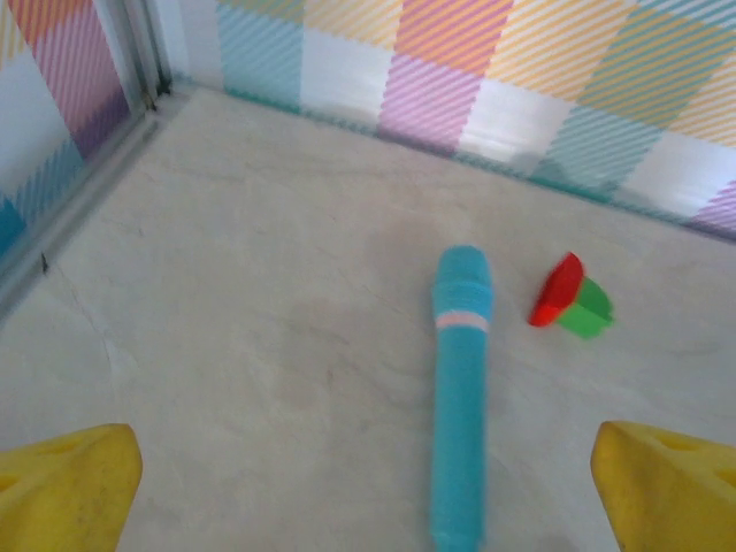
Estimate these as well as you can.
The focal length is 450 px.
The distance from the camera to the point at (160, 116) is 45 centimetres.
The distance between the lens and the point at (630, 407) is 34 centimetres.
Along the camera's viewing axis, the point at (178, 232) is 37 centimetres out.
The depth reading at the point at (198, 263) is 35 centimetres.
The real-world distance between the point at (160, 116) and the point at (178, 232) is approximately 16 centimetres.
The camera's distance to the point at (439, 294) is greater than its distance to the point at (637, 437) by 25 centimetres.
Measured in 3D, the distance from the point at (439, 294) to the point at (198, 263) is 19 centimetres.
